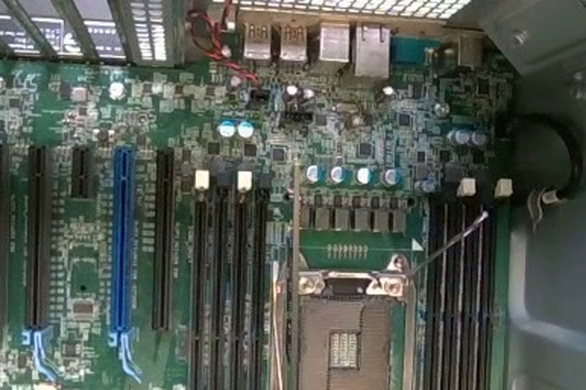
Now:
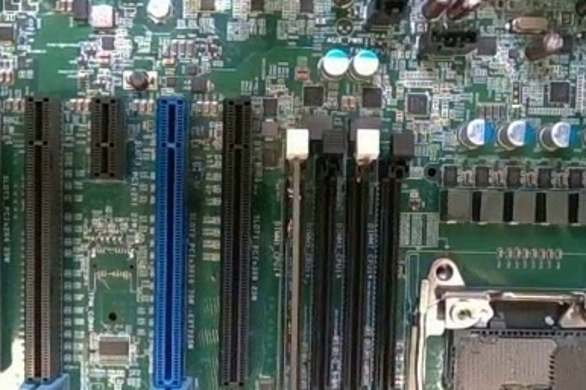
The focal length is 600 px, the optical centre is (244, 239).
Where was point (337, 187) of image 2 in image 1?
[228, 206]
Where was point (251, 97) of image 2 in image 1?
[174, 148]
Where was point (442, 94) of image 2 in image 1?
[294, 149]
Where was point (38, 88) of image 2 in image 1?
[36, 139]
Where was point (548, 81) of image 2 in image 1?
[358, 142]
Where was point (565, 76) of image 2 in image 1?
[368, 139]
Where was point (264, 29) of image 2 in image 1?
[183, 105]
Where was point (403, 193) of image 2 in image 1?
[269, 210]
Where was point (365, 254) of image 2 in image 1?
[245, 248]
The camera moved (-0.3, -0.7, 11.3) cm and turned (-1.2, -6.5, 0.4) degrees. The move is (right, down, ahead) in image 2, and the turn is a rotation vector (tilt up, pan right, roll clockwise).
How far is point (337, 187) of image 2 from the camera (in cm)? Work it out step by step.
Match in image 1: (228, 206)
Lens distortion: small
Without the rotation = (228, 206) rotated by (1.2, 6.5, -0.4) degrees = (296, 193)
Parallax in x = 296 - 337 = -41 px
Pixels from centre = 296 - 244 = 52 px
Depth = (focal length × move right - pixels from centre × move ahead) / parallax = (600 × (-0.3) - 52 × 11.3) / (-41) = (-180 - 587.6) / (-41) = -767.6 / (-41) = 18.7 cm
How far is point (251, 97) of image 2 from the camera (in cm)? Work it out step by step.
Match in image 1: (174, 148)
Lens distortion: small
Without the rotation = (174, 148) rotated by (1.2, 6.5, -0.4) degrees = (242, 136)
Parallax in y = 136 - 97 = 39 px
Pixels from centre = 136 - 239 = -103 px
Depth = (focal length × move down - pixels from centre × move ahead) / parallax = (600 × (-0.7) - (-103) × 11.3) / 39 = (-420 - (-1163.9)) / 39 = 743.9 / 39 = 19.1 cm
